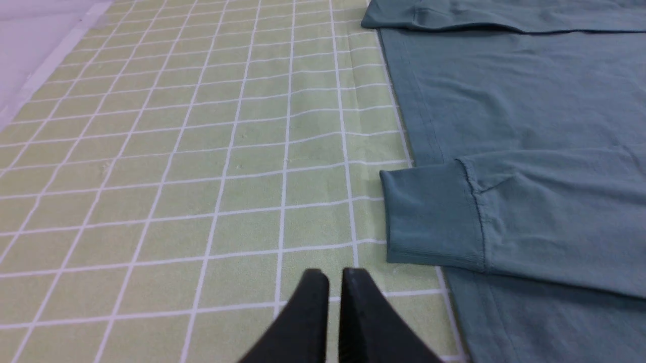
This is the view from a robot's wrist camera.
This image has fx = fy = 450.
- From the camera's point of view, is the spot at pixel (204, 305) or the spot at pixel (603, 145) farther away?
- the spot at pixel (603, 145)
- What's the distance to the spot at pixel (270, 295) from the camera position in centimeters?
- 26.1 cm
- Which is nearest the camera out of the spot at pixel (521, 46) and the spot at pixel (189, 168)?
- the spot at pixel (189, 168)
